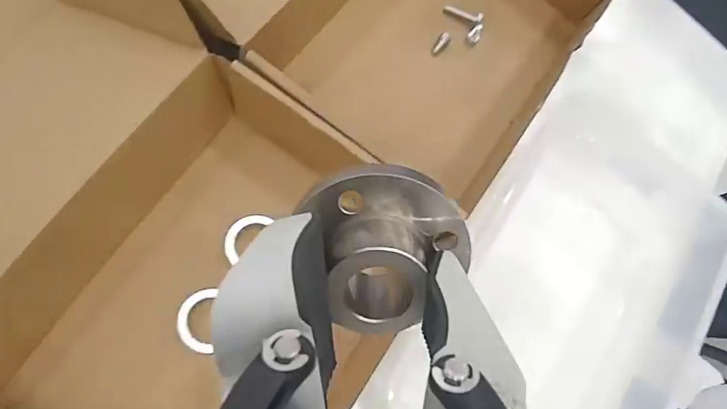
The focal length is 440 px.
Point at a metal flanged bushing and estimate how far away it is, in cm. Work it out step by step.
Pixel: (384, 218)
Opposite edges: (365, 166), (415, 323)
Size in pixels = √((415 - 365)² + (323 - 166)²) = 165 px
Actual size ≈ 4.8 cm
Depth = focal length · actual size / size in pixels = 440 · 4.8 / 165 = 12.8 cm
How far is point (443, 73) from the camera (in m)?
0.433
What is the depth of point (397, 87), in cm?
42.0
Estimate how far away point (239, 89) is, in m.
0.342
